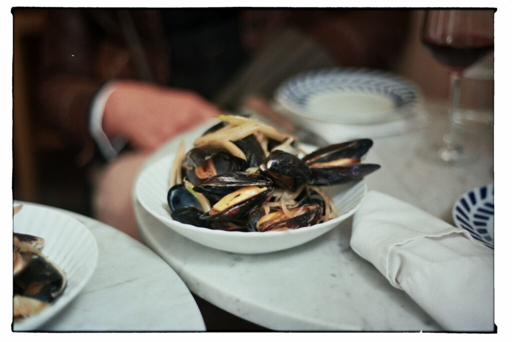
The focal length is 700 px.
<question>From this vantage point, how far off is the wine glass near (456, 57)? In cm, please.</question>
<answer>80.5 cm.</answer>
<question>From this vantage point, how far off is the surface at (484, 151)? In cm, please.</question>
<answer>90.9 cm.</answer>
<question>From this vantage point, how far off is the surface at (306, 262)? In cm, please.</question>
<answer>65.5 cm.</answer>
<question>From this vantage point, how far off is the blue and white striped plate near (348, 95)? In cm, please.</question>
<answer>104.6 cm.</answer>
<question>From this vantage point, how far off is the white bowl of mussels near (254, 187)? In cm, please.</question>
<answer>60.3 cm.</answer>
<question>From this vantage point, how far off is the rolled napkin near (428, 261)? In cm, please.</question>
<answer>60.7 cm.</answer>
